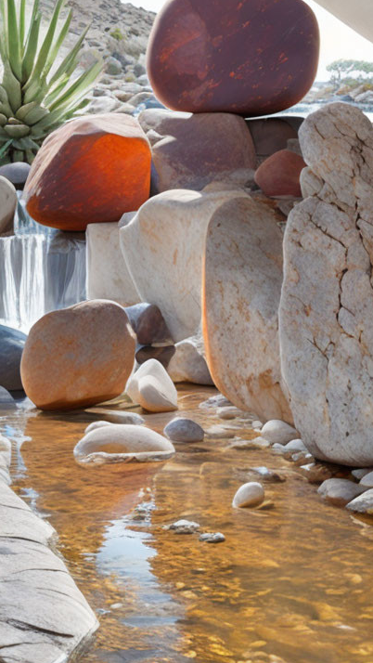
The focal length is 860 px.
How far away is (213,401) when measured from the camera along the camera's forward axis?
187 inches

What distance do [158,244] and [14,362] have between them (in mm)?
1436

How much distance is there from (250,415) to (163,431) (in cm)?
52

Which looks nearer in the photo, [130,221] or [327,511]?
[327,511]

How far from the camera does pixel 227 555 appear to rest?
2.66 meters

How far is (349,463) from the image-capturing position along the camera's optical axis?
3452 mm

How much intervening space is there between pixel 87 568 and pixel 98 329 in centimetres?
225

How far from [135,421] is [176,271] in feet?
6.13

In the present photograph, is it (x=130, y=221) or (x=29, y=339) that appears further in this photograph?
(x=130, y=221)

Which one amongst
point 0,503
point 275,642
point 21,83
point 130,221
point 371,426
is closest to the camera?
point 275,642

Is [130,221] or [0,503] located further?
[130,221]

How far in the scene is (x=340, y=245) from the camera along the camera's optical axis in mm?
3560

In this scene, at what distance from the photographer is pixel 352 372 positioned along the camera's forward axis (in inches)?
132

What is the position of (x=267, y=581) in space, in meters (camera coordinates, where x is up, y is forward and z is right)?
(-0.71, 2.46, 0.23)

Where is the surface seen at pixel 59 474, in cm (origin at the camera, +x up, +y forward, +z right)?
(-58, 349, -51)

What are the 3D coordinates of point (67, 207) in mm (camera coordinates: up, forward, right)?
(1034, 7121, -995)

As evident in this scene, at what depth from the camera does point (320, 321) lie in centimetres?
348

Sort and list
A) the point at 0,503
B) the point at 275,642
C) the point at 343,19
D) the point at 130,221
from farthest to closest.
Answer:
the point at 130,221
the point at 343,19
the point at 0,503
the point at 275,642

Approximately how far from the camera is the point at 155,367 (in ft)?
16.0

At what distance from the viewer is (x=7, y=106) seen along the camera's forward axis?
9317 mm

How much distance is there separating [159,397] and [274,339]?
2.69 feet

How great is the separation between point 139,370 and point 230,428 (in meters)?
0.88

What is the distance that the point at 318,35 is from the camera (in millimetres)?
7545
